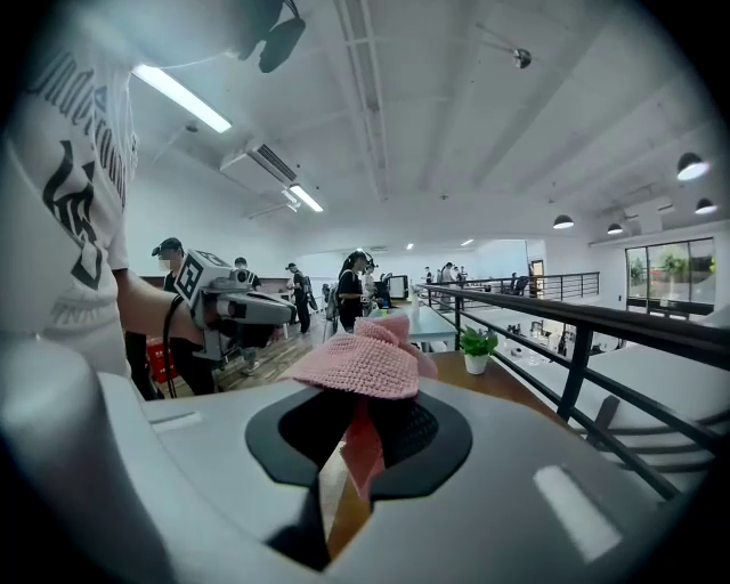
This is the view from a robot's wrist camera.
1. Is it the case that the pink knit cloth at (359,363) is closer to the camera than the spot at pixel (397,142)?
yes
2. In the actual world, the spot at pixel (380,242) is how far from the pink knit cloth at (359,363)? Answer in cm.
456.5 centimetres
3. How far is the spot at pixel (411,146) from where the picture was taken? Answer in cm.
250.8 centimetres
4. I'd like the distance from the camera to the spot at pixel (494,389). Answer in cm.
48.9 centimetres
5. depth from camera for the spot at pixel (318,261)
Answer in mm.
4907 millimetres
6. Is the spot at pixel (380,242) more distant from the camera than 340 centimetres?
yes
